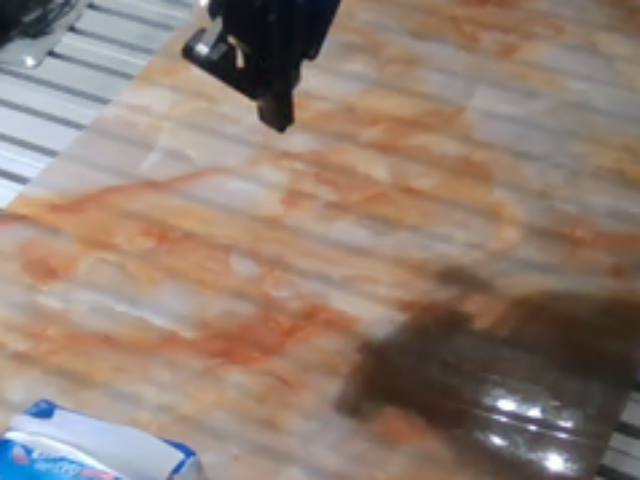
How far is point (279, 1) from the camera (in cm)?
76.2
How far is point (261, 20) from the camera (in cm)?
75.5
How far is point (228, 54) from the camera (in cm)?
75.2
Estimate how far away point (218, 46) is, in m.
0.750
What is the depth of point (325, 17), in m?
0.806
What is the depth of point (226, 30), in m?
0.748
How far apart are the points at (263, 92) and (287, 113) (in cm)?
3.7
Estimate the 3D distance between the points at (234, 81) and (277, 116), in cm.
6.3
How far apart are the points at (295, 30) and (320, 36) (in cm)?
3.3
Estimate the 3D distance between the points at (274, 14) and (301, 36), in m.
0.039
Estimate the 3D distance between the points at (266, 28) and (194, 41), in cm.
4.5
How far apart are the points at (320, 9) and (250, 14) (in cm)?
7.2
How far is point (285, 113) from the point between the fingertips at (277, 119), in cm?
0.8
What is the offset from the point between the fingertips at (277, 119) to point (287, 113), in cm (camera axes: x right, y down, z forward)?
0.8, -0.3, -0.6
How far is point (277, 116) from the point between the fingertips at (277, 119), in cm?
2.0
